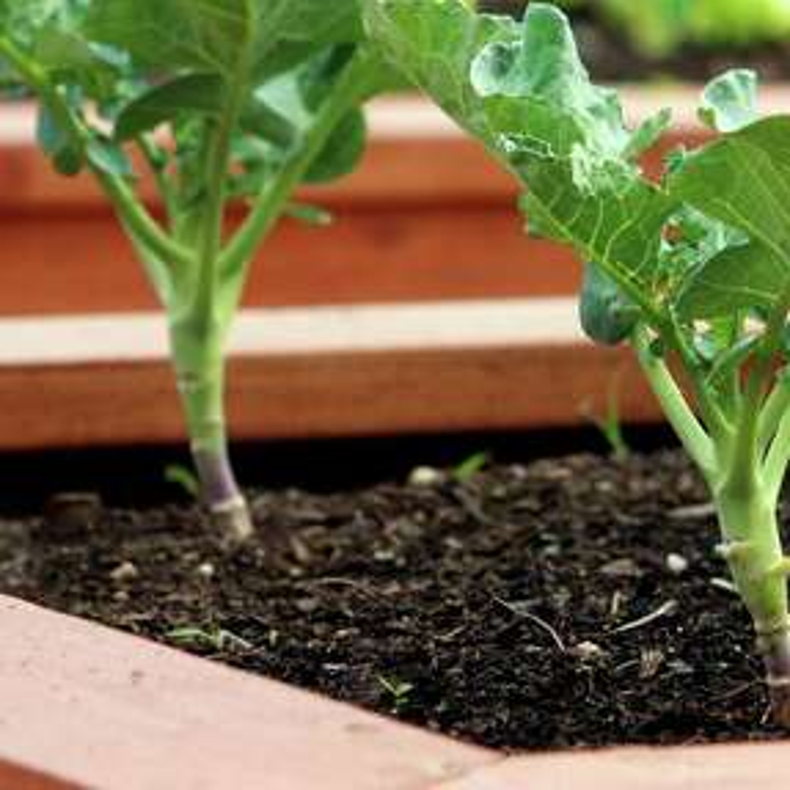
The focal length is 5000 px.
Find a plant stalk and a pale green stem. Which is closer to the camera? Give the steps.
Plant stalk: at (207, 417), depth ≈ 162.1 cm
Pale green stem: at (763, 590), depth ≈ 141.9 cm
Compare the depths: 141.9 < 162.1
Answer: pale green stem
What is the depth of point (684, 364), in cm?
141.9
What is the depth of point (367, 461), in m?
1.77
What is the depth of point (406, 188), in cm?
229.2
